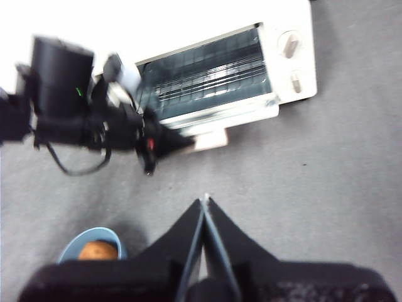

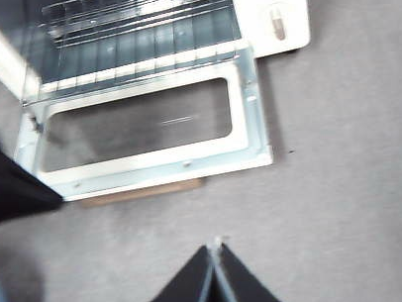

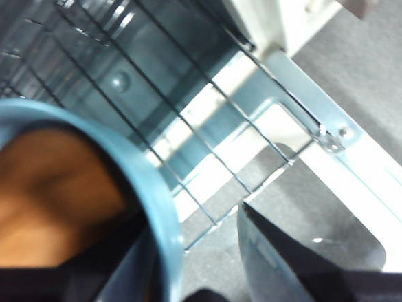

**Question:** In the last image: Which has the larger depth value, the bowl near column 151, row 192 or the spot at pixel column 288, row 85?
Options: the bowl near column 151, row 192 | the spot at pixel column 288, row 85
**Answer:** the spot at pixel column 288, row 85

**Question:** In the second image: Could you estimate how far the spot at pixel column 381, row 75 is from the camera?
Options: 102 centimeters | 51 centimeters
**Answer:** 51 centimeters

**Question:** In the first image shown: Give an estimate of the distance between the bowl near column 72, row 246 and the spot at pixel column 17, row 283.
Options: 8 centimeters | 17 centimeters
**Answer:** 17 centimeters

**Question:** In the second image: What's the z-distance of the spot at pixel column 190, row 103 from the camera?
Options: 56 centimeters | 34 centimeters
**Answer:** 56 centimeters

